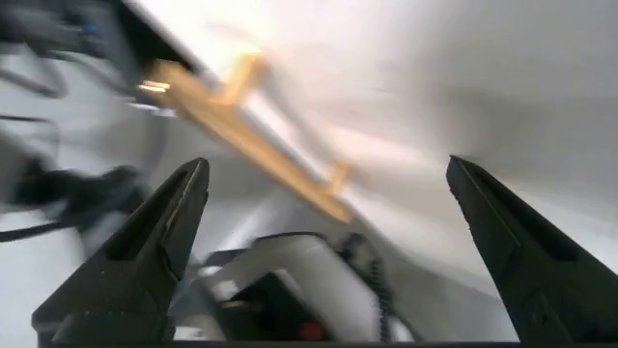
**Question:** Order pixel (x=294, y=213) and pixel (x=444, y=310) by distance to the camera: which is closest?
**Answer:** pixel (x=444, y=310)

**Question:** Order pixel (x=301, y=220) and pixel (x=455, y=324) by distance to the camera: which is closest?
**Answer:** pixel (x=455, y=324)

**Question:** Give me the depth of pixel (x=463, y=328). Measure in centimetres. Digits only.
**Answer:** 63.1

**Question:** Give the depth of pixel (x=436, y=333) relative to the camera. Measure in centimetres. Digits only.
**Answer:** 65.3

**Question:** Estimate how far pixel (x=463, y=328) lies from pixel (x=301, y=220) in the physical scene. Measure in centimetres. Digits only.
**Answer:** 47.7

